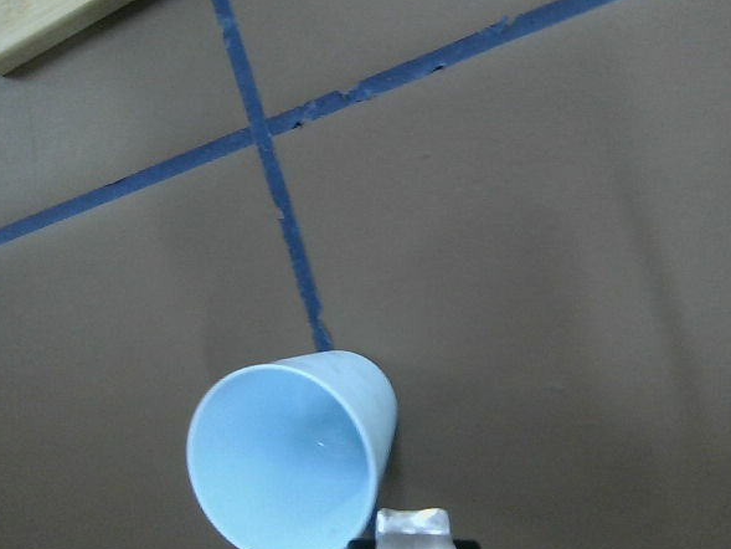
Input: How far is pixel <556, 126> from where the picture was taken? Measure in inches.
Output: 10.2 in
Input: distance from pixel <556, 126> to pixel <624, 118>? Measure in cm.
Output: 2.9 cm
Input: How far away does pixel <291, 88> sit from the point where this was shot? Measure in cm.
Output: 29.5 cm
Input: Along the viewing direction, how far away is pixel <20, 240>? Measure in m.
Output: 0.352 m
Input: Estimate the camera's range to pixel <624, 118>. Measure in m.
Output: 0.251 m
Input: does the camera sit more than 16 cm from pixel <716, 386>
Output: yes
